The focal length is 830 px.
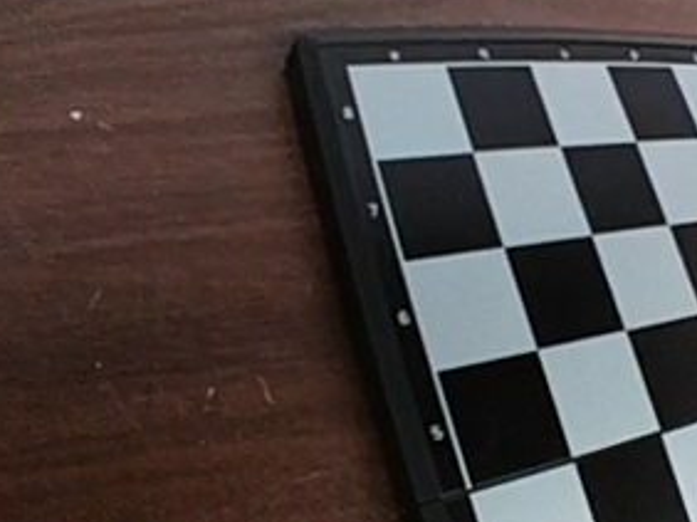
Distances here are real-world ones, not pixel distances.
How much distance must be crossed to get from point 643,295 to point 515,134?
0.064 meters

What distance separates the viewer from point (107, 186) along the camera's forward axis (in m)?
0.231

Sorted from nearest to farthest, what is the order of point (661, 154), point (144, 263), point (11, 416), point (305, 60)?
point (11, 416) → point (144, 263) → point (305, 60) → point (661, 154)

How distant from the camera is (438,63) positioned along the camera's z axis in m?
0.257

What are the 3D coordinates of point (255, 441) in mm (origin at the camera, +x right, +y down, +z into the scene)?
(-25, 46, 214)

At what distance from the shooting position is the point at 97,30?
249 mm

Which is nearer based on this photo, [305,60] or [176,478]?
[176,478]

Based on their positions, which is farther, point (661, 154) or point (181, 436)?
point (661, 154)

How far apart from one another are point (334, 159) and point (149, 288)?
62mm

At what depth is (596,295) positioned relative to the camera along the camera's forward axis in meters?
0.240

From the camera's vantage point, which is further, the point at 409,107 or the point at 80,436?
the point at 409,107

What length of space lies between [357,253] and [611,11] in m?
0.169

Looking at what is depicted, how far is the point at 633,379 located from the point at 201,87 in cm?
15.7

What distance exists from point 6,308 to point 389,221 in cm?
10.7

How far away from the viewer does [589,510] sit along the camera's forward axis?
211 mm

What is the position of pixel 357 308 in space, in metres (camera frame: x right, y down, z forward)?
(0.002, 0.012, 0.221)

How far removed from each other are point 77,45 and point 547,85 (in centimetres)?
15.2

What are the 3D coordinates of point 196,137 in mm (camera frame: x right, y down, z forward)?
(-45, -36, 243)

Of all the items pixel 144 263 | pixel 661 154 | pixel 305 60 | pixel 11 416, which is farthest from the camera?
pixel 661 154

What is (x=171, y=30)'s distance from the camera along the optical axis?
10.07 inches

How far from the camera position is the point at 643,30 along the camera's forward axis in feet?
1.043

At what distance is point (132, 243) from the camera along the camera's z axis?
0.226 m

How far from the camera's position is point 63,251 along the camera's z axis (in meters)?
0.220
